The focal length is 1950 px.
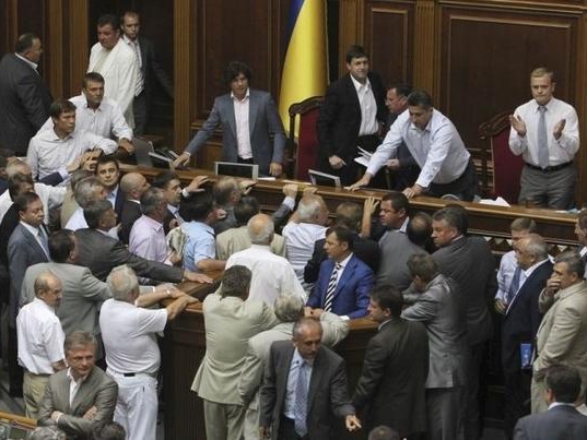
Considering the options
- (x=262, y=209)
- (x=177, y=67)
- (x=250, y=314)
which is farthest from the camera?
(x=177, y=67)

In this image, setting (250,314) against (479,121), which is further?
(479,121)

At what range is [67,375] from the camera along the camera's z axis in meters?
10.0

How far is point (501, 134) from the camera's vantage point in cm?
1393

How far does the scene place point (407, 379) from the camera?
1051 cm

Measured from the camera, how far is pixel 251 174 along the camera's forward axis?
43.5 feet

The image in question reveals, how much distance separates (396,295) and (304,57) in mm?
5056

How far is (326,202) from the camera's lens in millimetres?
12760

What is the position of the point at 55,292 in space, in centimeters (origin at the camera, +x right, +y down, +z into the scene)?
(-129, 39, 1055)

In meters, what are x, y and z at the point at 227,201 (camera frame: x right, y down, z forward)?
(-0.41, -0.12, 12.22)

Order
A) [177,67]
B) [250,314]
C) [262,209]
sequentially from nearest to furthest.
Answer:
[250,314] < [262,209] < [177,67]

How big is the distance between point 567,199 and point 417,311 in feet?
9.22

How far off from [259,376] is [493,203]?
9.10ft

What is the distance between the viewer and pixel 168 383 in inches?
443

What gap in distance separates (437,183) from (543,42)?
1.87 meters

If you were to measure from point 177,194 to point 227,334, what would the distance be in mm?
1992

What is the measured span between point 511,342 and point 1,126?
15.4 feet

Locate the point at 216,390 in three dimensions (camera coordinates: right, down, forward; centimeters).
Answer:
(-42, 93, 1066)

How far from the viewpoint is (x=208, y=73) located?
1588 centimetres

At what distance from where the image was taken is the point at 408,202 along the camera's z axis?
12.0 meters

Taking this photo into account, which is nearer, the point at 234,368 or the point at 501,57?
the point at 234,368

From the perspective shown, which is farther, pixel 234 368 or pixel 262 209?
pixel 262 209

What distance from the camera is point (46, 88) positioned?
1428cm
